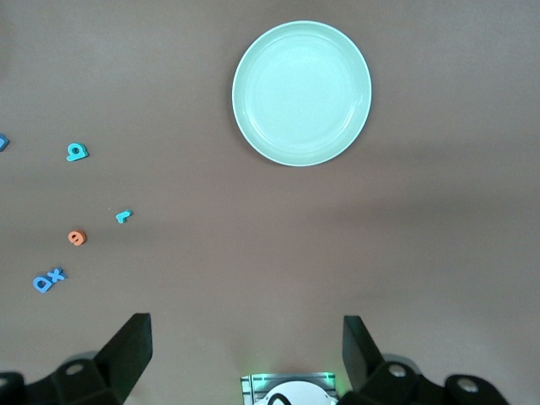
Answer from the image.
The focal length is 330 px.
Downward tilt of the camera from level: 70°
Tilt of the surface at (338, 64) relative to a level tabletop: 13°
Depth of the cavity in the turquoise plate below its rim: 0.020 m
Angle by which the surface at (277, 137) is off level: 8°
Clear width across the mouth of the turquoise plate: 0.188 m
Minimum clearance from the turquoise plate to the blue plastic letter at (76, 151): 0.243 m
